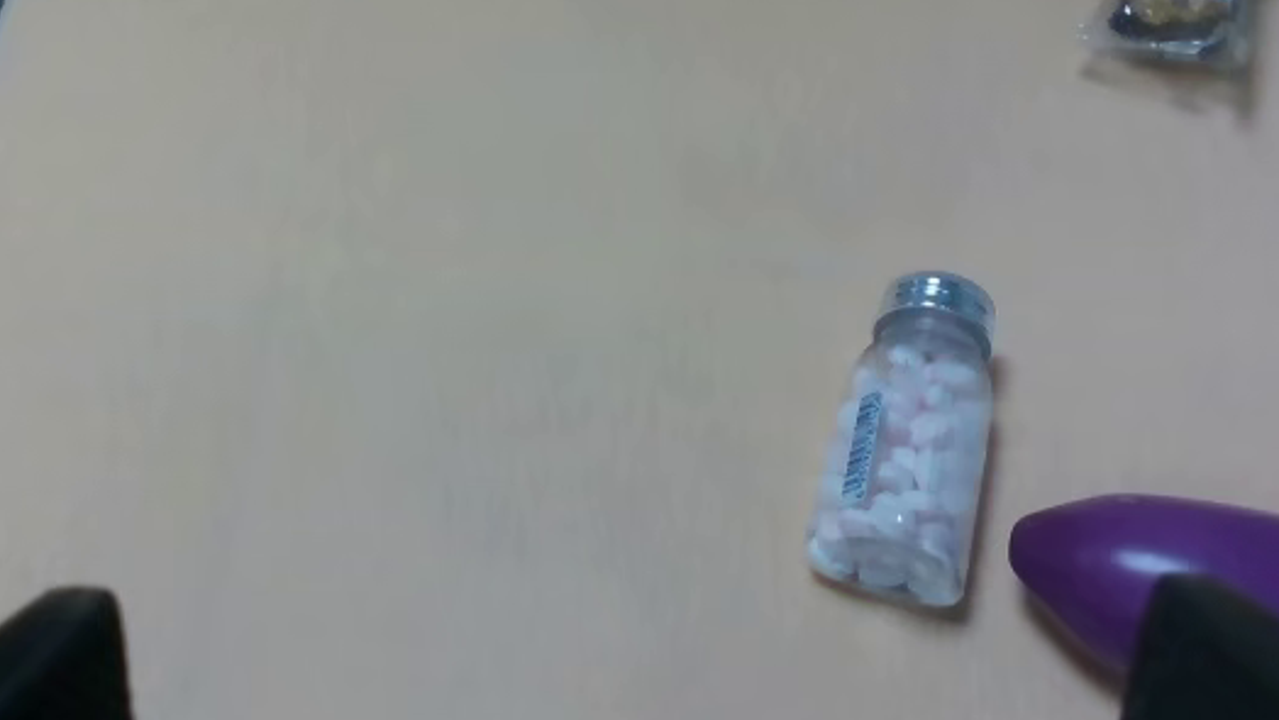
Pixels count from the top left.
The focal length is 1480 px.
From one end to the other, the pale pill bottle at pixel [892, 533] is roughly 0.090 m.
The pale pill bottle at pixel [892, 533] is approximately 0.039 m in width.
